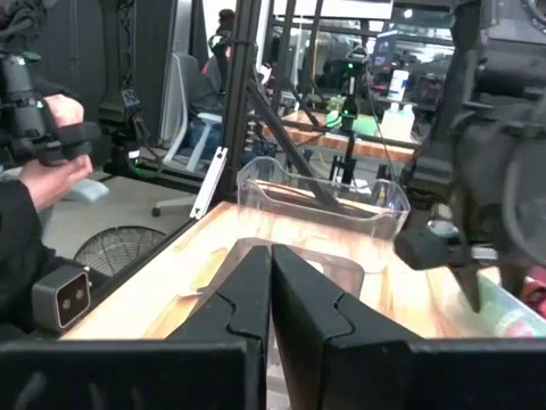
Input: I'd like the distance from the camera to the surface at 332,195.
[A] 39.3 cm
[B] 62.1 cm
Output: B
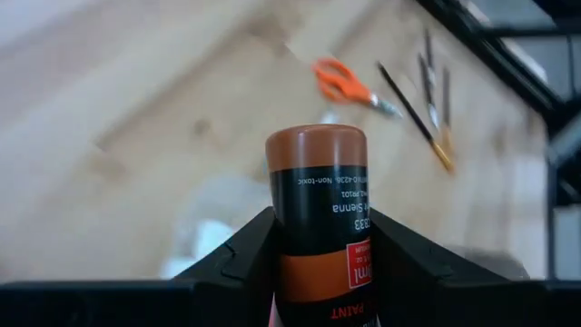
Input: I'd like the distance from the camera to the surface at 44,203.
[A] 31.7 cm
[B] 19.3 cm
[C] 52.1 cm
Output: B
